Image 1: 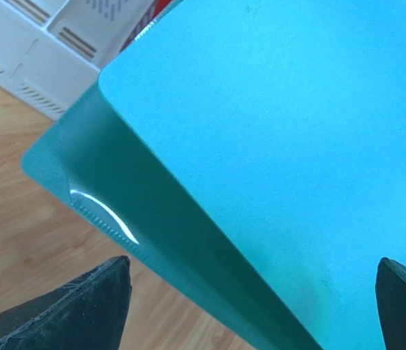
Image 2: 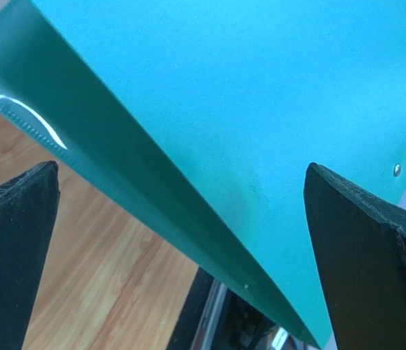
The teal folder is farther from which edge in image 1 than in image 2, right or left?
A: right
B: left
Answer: B
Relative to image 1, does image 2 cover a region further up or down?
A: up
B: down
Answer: B
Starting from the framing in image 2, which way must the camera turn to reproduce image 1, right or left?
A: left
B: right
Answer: A
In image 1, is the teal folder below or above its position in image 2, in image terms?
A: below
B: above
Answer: A
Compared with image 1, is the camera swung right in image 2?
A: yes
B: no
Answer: A
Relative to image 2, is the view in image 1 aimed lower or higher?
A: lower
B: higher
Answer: B
